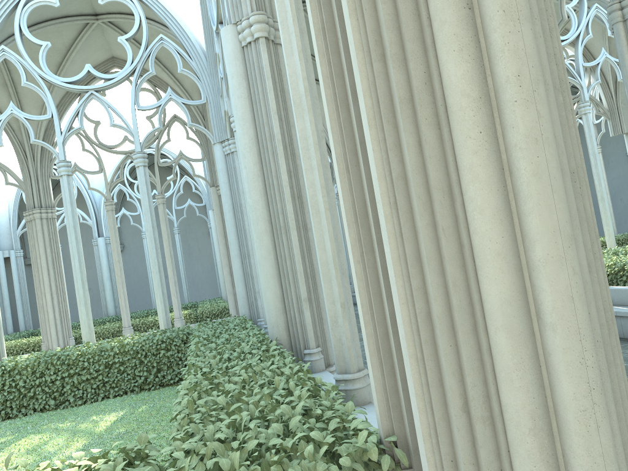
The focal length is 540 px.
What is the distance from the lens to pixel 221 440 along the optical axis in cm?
269

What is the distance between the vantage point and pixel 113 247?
45.4 feet

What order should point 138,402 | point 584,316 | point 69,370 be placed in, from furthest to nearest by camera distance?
point 69,370, point 138,402, point 584,316

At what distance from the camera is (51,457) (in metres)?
5.53

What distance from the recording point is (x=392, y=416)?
6.40ft

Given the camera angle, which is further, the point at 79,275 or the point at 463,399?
the point at 79,275

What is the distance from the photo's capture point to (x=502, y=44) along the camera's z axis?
1.42 metres

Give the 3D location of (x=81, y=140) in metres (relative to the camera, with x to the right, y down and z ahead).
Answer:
(-5.97, -2.44, 13.99)

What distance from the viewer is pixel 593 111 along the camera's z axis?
61.8 ft

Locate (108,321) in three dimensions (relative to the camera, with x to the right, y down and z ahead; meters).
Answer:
(-7.88, 3.30, 20.83)

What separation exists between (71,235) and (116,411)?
3.44 metres

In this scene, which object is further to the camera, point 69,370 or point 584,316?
point 69,370

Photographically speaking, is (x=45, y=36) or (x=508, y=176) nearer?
(x=508, y=176)

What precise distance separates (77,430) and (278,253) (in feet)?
11.7

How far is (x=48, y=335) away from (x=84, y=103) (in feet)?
21.3

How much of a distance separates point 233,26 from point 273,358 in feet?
10.8

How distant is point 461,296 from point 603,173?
19.9m

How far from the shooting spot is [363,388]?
12.1ft

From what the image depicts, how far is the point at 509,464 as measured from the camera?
4.82 ft

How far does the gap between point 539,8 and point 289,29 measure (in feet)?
8.18

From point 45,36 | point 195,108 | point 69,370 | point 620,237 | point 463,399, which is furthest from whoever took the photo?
point 620,237

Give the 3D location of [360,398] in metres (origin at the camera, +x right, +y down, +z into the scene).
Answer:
(0.31, 1.09, 3.65)

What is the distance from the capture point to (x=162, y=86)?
47.4ft
